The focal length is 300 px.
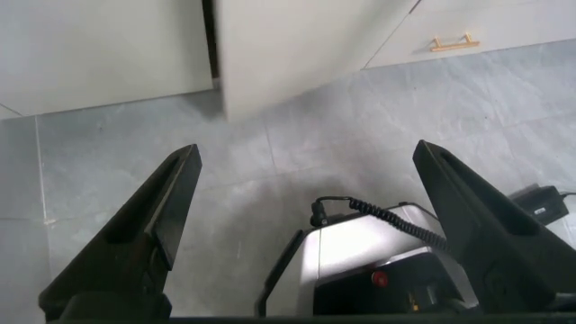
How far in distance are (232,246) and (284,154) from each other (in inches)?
11.01

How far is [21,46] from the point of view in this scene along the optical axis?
42.7cm

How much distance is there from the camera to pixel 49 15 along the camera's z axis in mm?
387

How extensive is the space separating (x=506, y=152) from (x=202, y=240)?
1.006 meters

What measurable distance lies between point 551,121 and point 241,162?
1147 mm

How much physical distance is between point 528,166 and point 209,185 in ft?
3.393

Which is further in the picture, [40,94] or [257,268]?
[257,268]

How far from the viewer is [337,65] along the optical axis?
69.5cm

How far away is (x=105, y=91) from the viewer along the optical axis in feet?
1.948

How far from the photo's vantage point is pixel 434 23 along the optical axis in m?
0.640

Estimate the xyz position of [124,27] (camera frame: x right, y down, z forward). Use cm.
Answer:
(-24.2, -21.1, 44.0)

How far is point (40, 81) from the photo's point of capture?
0.513 m

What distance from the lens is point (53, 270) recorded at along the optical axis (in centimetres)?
65.6

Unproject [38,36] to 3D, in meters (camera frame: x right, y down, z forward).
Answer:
(-0.353, -0.187, 0.416)

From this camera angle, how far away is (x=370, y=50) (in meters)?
0.684

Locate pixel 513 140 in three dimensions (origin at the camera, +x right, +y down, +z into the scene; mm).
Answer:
(794, -88, 987)

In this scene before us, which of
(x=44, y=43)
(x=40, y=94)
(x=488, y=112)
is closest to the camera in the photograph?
(x=44, y=43)

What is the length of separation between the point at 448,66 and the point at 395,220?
731 millimetres

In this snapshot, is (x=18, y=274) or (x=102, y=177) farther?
(x=102, y=177)

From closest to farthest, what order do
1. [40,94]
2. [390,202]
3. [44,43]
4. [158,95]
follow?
[44,43] → [40,94] → [158,95] → [390,202]

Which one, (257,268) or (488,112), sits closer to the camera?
(257,268)

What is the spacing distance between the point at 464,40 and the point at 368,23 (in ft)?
1.242

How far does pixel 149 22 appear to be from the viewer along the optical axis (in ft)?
1.450
